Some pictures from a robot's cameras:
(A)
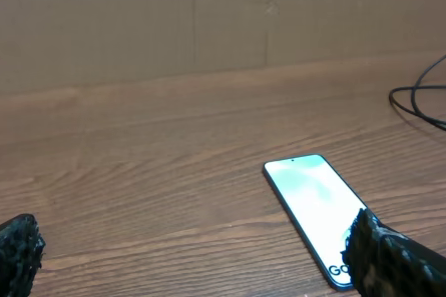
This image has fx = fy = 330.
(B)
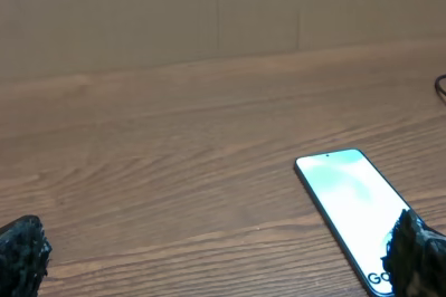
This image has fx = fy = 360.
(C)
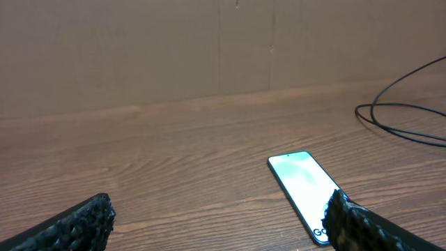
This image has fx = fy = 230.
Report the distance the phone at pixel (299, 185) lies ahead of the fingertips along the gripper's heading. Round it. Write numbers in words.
Seven inches
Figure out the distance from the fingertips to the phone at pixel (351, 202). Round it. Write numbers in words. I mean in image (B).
Ten inches
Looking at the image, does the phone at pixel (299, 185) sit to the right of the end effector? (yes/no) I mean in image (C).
Yes
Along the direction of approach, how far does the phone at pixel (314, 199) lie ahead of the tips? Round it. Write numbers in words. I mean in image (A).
Seven inches
